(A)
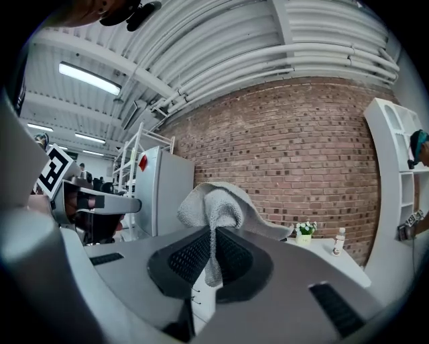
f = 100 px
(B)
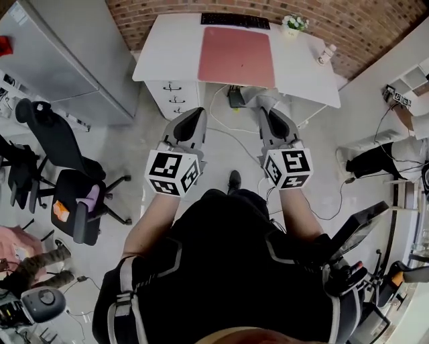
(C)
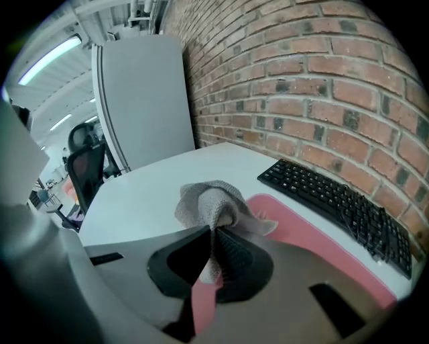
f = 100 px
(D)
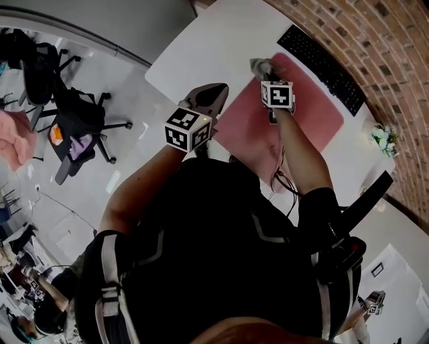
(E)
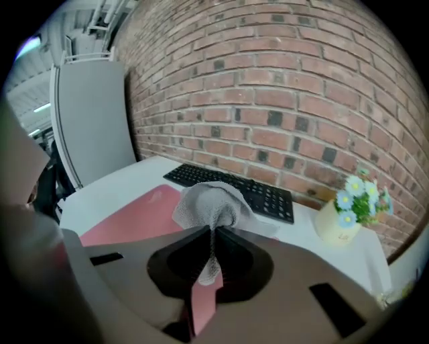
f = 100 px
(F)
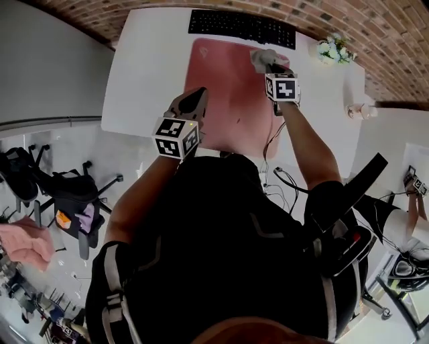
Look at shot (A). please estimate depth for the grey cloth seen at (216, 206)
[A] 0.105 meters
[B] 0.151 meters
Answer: [A] 0.105 meters
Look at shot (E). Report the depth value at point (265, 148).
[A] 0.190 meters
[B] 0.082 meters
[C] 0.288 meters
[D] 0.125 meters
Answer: [C] 0.288 meters
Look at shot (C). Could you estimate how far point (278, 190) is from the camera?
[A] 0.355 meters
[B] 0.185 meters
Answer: [B] 0.185 meters
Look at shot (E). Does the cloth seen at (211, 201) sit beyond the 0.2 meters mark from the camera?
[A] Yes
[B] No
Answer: [B] No
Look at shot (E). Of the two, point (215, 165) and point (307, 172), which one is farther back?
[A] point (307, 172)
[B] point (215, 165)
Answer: [B] point (215, 165)
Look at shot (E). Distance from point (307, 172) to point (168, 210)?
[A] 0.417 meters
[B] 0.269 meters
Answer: [A] 0.417 meters
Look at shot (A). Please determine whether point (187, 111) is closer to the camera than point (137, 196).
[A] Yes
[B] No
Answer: [B] No
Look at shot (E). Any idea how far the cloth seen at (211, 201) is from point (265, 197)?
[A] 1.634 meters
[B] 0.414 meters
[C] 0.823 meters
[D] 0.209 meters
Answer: [D] 0.209 meters
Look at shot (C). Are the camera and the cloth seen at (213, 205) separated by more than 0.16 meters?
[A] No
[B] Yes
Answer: [A] No
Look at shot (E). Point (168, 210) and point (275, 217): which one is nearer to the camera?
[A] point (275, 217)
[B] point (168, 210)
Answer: [A] point (275, 217)
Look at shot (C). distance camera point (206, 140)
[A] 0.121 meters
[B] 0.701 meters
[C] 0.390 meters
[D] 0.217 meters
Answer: [B] 0.701 meters
